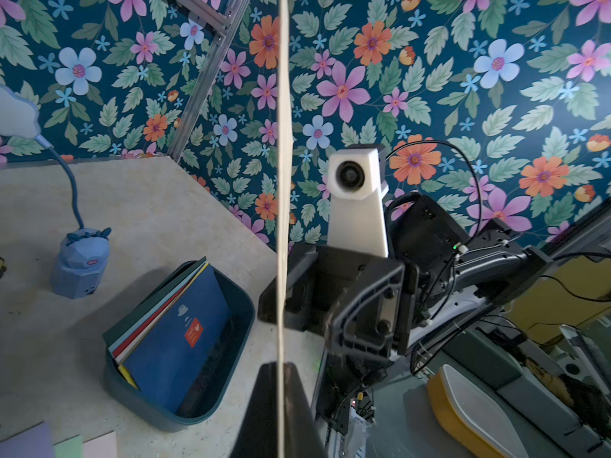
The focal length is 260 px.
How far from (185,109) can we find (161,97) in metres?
0.118

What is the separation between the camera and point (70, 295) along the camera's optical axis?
1.137ft

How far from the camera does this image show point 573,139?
0.613 meters

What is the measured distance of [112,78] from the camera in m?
0.543

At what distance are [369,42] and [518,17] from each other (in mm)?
295

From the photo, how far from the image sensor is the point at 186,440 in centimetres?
33.4

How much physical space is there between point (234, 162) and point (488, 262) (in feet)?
2.375

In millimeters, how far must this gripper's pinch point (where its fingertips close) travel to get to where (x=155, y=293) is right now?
336

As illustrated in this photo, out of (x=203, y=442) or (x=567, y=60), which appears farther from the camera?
(x=567, y=60)

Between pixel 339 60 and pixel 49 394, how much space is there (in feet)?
2.721

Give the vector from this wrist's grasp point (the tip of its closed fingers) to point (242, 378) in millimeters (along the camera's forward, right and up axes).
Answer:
(354, -107, -200)

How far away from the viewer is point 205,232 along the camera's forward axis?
0.671m

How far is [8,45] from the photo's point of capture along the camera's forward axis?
36.2cm

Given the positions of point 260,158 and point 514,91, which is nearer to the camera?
point 514,91

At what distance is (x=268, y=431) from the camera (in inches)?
2.45

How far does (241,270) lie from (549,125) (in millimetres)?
770

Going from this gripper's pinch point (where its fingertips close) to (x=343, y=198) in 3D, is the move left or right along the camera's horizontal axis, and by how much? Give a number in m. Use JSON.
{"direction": "right", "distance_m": 0.035}

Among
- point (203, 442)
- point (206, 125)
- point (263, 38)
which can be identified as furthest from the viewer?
point (206, 125)

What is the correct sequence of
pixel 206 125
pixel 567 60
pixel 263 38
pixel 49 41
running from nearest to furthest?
1. pixel 49 41
2. pixel 567 60
3. pixel 263 38
4. pixel 206 125

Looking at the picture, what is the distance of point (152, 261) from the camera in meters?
0.495

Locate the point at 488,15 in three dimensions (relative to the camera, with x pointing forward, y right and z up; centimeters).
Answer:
(58.9, 38.8, 42.8)

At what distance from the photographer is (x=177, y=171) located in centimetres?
79.3

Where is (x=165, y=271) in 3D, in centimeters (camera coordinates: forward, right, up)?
(50.0, -29.0, -8.2)

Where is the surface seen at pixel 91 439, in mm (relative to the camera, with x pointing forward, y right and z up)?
(270, -248, -228)

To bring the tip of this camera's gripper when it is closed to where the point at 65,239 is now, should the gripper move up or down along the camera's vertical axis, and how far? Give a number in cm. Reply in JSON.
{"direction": "up", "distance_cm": 3.7}

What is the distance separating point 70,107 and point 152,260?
1.171 feet
